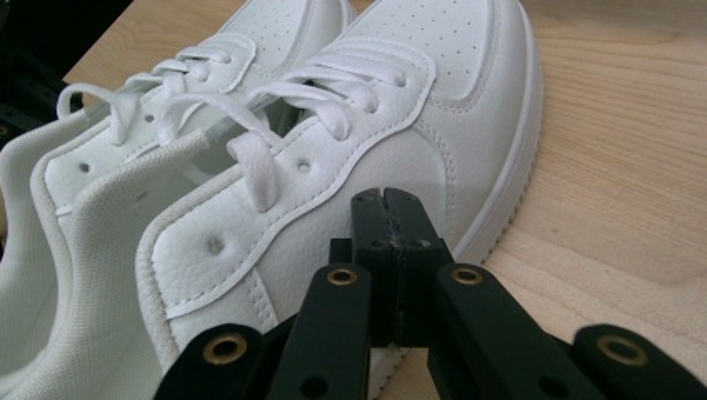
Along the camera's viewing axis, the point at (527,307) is 14.0cm out.
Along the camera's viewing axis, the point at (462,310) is 6.1cm out.
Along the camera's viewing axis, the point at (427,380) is 14.2cm out.
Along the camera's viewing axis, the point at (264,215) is 9.3cm out.
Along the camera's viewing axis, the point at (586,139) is 15.9cm out.
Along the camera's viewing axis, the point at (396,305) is 8.1cm out.
